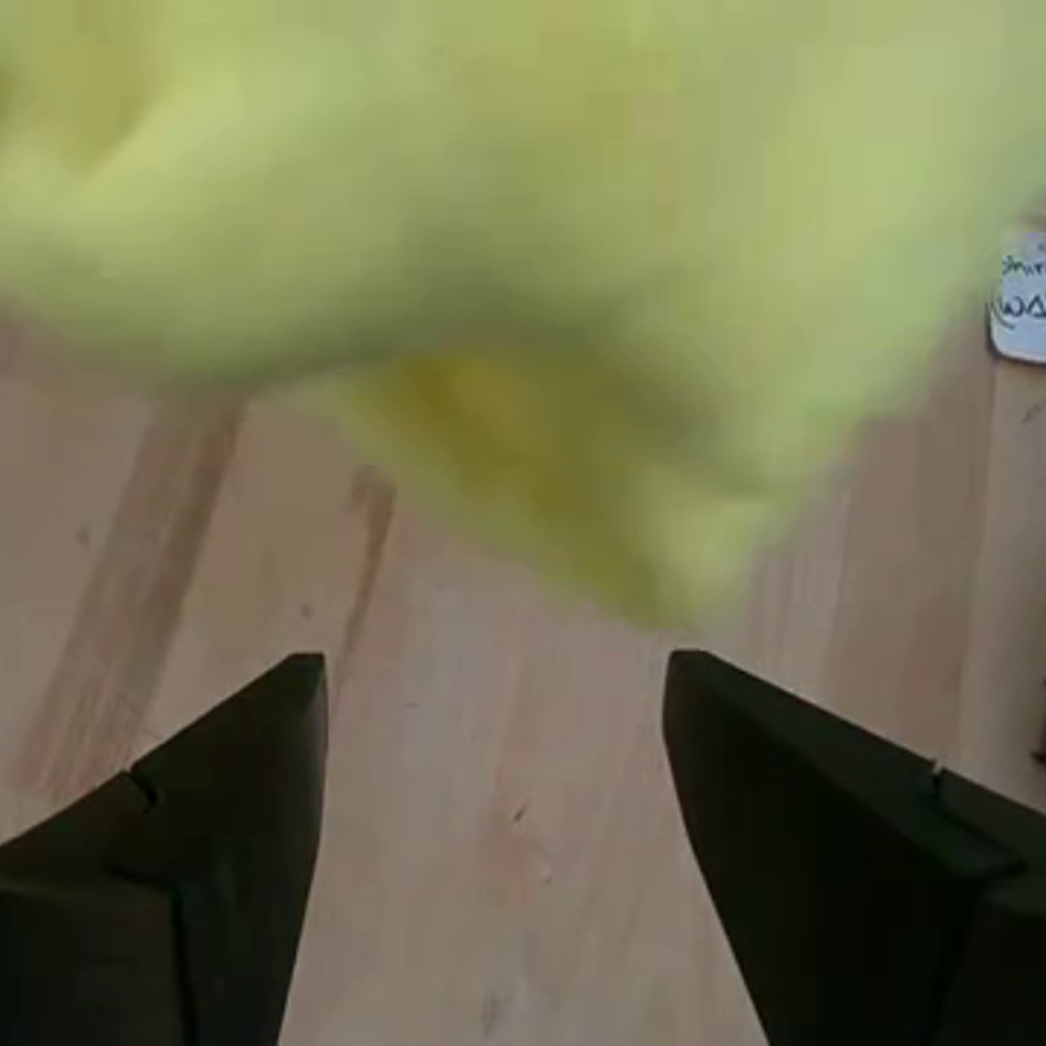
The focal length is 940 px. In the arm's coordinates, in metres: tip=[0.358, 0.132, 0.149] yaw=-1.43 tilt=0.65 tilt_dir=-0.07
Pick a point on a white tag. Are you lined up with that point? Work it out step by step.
White tag: pixel (1027, 309)
Where the gripper would land if lowered straight down: (353, 747)
Gap right in the image ≈ 0.232 m
Gap up in the image ≈ 0.149 m
Image right, in the arm's axes = (cos(yaw), sin(yaw)) = (cos(-1.43), sin(-1.43)) = (0.140, -0.990)
Image up, in the arm's axes = (-sin(yaw), cos(yaw)) = (0.990, 0.140)
Move = gap right × image right + gap up × image up = 0.232 × (0.140, -0.990) + 0.149 × (0.990, 0.140) = (0.180, -0.209) m
Goal = tip + move = (0.358, 0.132) + (0.180, -0.209) = (0.538, -0.077) m
Distance to move = √(0.180² + (-0.209)²) = 0.276 m
Lined up (within 0.02 m)? 0.276 ≥ 0.02, so no
